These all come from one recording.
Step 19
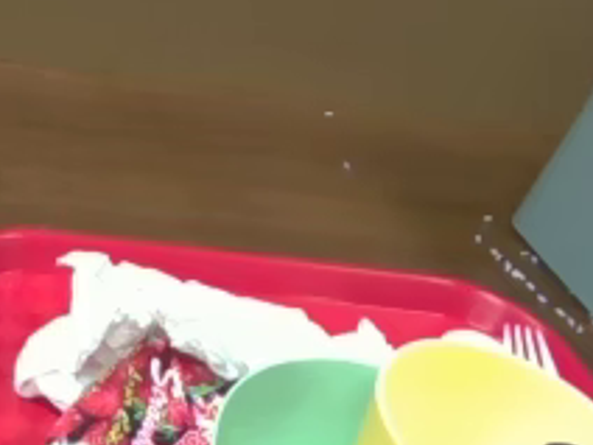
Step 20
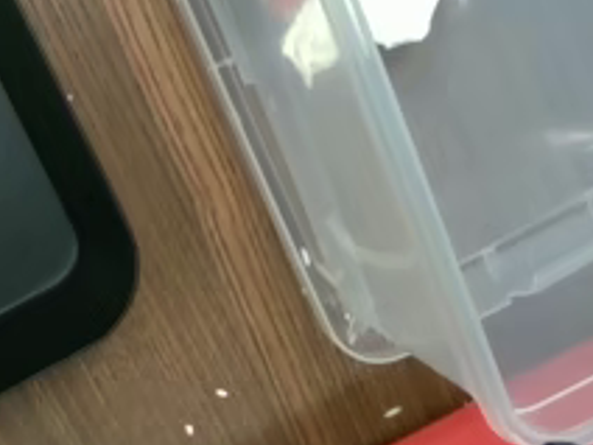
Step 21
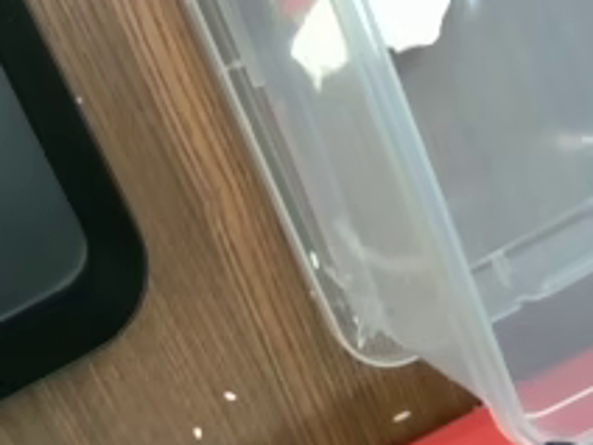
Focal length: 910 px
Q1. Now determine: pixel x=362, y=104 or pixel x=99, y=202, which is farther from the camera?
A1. Pixel x=99, y=202.

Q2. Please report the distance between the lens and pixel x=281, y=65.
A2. 0.299 m.

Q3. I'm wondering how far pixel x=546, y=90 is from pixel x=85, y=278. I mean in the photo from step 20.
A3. 0.180 m.

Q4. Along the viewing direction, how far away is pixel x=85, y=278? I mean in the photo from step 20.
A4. 0.291 m.

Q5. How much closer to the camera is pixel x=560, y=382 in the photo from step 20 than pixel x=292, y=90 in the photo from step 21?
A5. 0.045 m.

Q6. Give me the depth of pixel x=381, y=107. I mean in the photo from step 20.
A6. 0.212 m.

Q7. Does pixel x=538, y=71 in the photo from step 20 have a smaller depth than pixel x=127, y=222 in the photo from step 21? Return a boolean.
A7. False

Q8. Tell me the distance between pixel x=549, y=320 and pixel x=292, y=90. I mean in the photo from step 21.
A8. 0.126 m.

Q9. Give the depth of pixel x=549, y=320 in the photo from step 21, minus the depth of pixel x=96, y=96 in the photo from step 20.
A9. 0.062 m.

